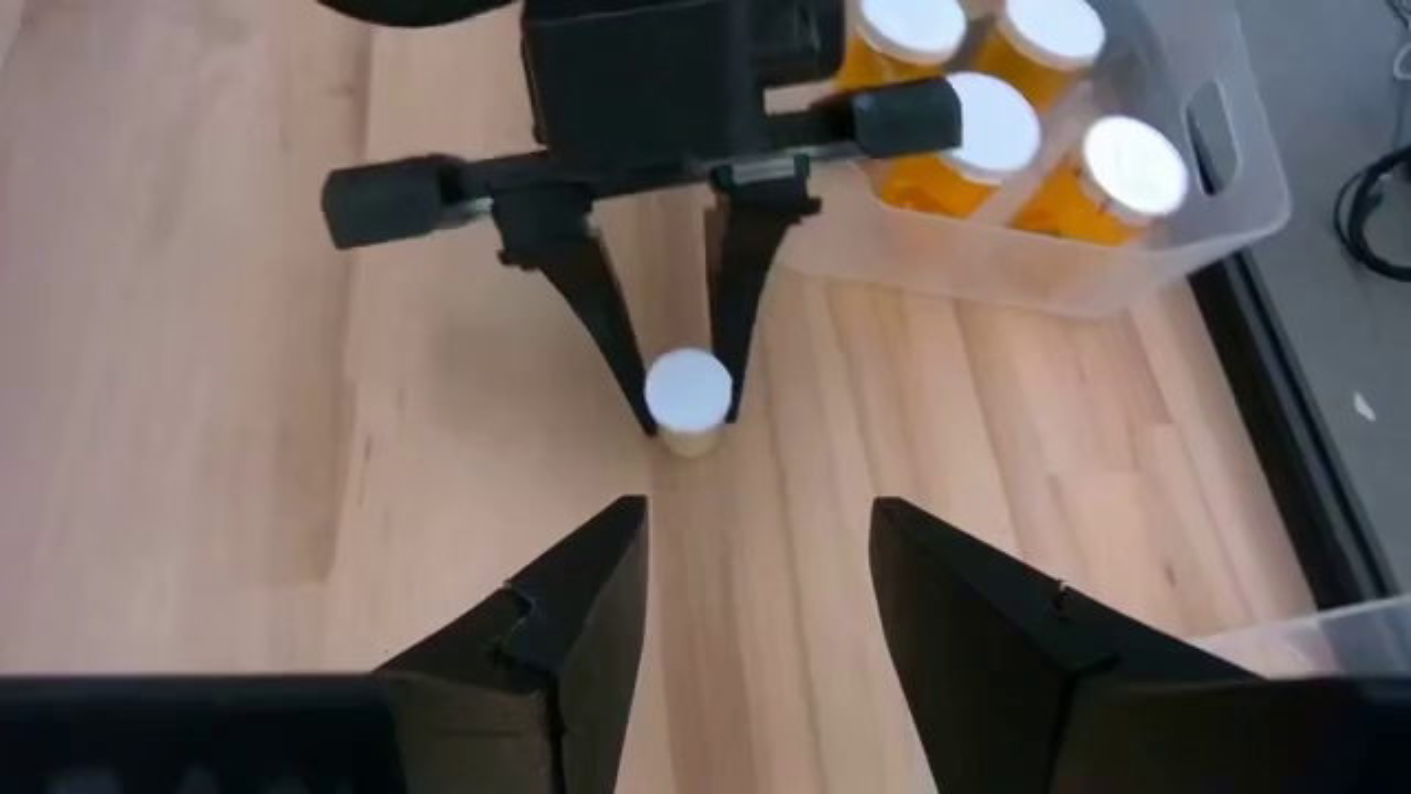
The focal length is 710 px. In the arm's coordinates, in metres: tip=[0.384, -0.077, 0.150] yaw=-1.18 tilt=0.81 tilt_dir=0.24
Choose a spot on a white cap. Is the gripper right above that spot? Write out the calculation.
White cap: pixel (1002, 133)
Spot straight below the gripper: (665, 631)
Error right in the image: about 0.112 m
Error up in the image: about 0.169 m
Image right, in the arm's axes = (cos(yaw), sin(yaw)) = (cos(-1.18), sin(-1.18)) = (0.381, -0.925)
Image up, in the arm's axes = (-sin(yaw), cos(yaw)) = (0.925, 0.381)
Move = error right * image right + error up * image up = 0.112 * (0.381, -0.925) + 0.169 * (0.925, 0.381) = (0.199, -0.039) m
Goal = tip + move = (0.384, -0.077) + (0.199, -0.039) = (0.583, -0.116) m
Distance to move = sqrt(0.199^2 + (-0.039)^2) = 0.203 m
Lined up (within 0.02 m)? 0.203 >= 0.02, so no
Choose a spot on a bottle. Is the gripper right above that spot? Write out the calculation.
Bottle: pixel (1114, 188)
Spot straight below the gripper: (665, 631)
Error right in the image: about 0.153 m
Error up in the image: about 0.149 m
Image right, in the arm's axes = (cos(yaw), sin(yaw)) = (cos(-1.18), sin(-1.18)) = (0.381, -0.925)
Image up, in the arm's axes = (-sin(yaw), cos(yaw)) = (0.925, 0.381)
Move = error right * image right + error up * image up = 0.153 * (0.381, -0.925) + 0.149 * (0.925, 0.381) = (0.196, -0.085) m
Goal = tip + move = (0.384, -0.077) + (0.196, -0.085) = (0.580, -0.162) m
Distance to move = sqrt(0.196^2 + (-0.085)^2) = 0.214 m
Lined up (within 0.02 m)? 0.214 >= 0.02, so no
